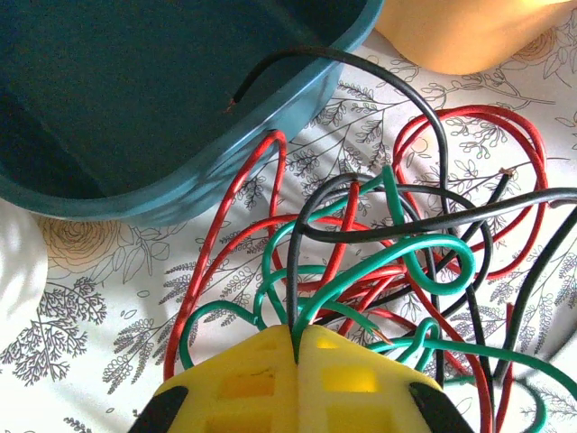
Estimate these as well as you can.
the teal oval plastic tub at (x=135, y=90) z distance from camera:
7.2in
camera range to the spot at (x=173, y=288):
6.3in
the spot at (x=105, y=66) z-depth:
7.3in
